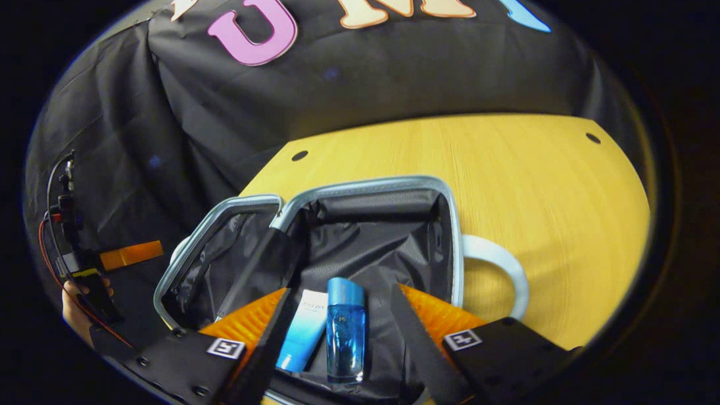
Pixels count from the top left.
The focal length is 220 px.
Tell me whether the blue bottle at (344,334) is closer to the camera than the suitcase at (452,237).
yes
Camera distance of the white-and-blue tube at (304,331)? Measure in centimetres. Leave out the unit.
19.0
Which of the spot at (384,245) or the spot at (280,175) is the shorter distance from the camera?
spot at (384,245)
Estimate the camera's range to the spot at (166,162). Measure in centimetres. Leave out the unit.
52.4
Which is more close to camera, the spot at (323,333) or the spot at (409,161)?
spot at (323,333)
Pick the nearer of the spot at (490,212) and the spot at (423,76).
spot at (490,212)
